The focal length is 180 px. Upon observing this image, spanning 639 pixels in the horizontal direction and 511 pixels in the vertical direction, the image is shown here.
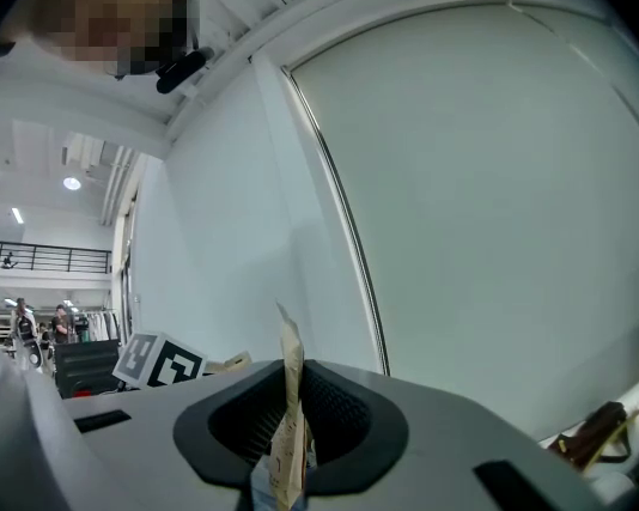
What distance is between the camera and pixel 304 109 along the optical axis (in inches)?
27.36

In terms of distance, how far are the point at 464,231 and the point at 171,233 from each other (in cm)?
145.1

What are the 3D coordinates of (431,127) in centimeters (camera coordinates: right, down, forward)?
(38.9, -44.0, 51.1)

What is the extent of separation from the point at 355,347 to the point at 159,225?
1540mm

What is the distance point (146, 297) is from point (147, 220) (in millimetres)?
720

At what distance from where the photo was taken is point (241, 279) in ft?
1.986

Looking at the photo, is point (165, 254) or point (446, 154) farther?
point (165, 254)

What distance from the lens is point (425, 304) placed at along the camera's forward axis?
0.470m

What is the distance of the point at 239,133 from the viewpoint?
728mm

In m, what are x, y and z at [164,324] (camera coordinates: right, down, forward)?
(-1.065, 0.469, 0.934)

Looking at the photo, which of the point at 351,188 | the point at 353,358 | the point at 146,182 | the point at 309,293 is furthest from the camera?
the point at 146,182

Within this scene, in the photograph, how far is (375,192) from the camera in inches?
22.57

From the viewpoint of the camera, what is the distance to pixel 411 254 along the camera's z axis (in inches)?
19.95

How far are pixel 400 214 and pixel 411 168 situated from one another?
0.536ft

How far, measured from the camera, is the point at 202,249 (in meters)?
0.749

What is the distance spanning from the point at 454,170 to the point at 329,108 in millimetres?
561

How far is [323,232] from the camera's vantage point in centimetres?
43.4

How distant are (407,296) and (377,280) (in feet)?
0.322

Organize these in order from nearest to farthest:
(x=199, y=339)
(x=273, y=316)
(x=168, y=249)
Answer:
(x=273, y=316)
(x=199, y=339)
(x=168, y=249)

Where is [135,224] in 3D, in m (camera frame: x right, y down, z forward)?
(-2.137, -0.415, 1.511)

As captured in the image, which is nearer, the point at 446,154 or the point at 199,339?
the point at 446,154

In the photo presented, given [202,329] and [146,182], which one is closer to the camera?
[202,329]

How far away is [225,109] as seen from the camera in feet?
2.759
